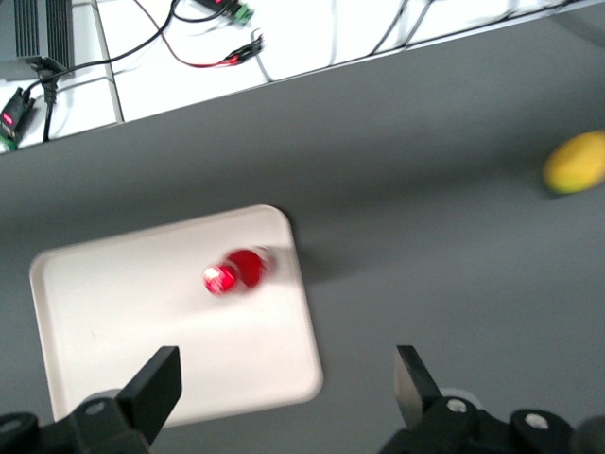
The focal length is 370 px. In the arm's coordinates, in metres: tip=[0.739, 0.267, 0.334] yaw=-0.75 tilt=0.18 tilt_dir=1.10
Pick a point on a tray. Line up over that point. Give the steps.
Tray: at (123, 322)
Going straight down, the gripper lands at: (315, 278)
Error right in the image ≈ -0.269 m
Error up in the image ≈ -0.055 m
Image right, in the arm's axes = (cos(yaw), sin(yaw)) = (cos(-0.75), sin(-0.75)) = (0.732, -0.682)
Image up, in the arm's axes = (-sin(yaw), cos(yaw)) = (0.682, 0.732)
Move = error right * image right + error up * image up = -0.269 * (0.732, -0.682) + (-0.055) * (0.682, 0.732) = (-0.234, 0.143) m
Goal = tip + move = (0.739, 0.267) + (-0.234, 0.143) = (0.505, 0.410) m
Length of the move = sqrt((-0.234)^2 + 0.143^2) = 0.274 m
Lined up before moving (within 0.02 m)? 0.274 >= 0.02, so no
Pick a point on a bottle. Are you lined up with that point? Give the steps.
Bottle: at (236, 271)
Going straight down, the gripper lands at: (315, 278)
Error right in the image ≈ -0.084 m
Error up in the image ≈ 0.018 m
Image right, in the arm's axes = (cos(yaw), sin(yaw)) = (cos(-0.75), sin(-0.75)) = (0.732, -0.682)
Image up, in the arm's axes = (-sin(yaw), cos(yaw)) = (0.682, 0.732)
Move = error right * image right + error up * image up = -0.084 * (0.732, -0.682) + 0.018 * (0.682, 0.732) = (-0.049, 0.070) m
Goal = tip + move = (0.739, 0.267) + (-0.049, 0.070) = (0.690, 0.337) m
Length of the move = sqrt((-0.049)^2 + 0.070^2) = 0.085 m
Lined up (within 0.02 m)? 0.085 >= 0.02, so no
